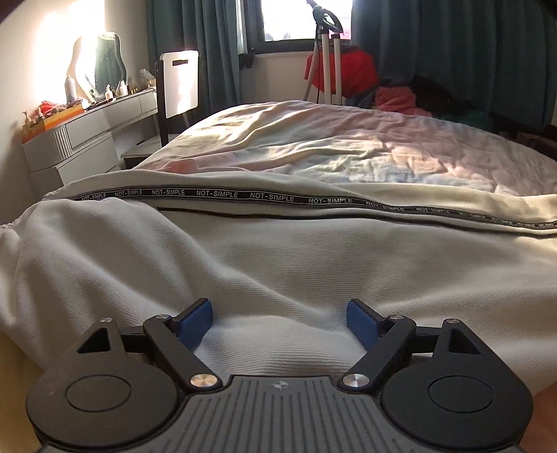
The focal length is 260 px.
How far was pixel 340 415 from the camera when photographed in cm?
4.9

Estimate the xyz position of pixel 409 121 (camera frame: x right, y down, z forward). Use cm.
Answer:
(32.5, -30.0, 53.9)

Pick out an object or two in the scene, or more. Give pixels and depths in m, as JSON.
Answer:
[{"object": "bed", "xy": [348, 146], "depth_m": 0.438}, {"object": "chair", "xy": [179, 82], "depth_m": 1.143}]

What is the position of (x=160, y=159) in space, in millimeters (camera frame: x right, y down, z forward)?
(-214, -150, 421)

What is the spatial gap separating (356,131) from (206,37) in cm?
169.1

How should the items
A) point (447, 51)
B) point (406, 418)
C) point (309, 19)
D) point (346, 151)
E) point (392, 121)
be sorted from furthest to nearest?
point (309, 19)
point (447, 51)
point (392, 121)
point (346, 151)
point (406, 418)

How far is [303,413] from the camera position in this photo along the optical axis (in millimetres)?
50

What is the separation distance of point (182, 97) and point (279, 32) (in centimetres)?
92.2

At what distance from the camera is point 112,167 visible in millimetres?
1118

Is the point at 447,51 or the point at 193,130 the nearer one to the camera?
the point at 193,130

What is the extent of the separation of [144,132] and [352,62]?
1.590 metres

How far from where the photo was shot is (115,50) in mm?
1157

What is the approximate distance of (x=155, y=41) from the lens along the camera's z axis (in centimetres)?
147.1

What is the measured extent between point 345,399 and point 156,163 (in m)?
0.452

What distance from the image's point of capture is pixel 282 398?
5.5 centimetres

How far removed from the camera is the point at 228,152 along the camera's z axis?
0.403m

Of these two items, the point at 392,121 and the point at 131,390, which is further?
the point at 392,121

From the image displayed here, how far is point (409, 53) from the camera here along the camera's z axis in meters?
1.132
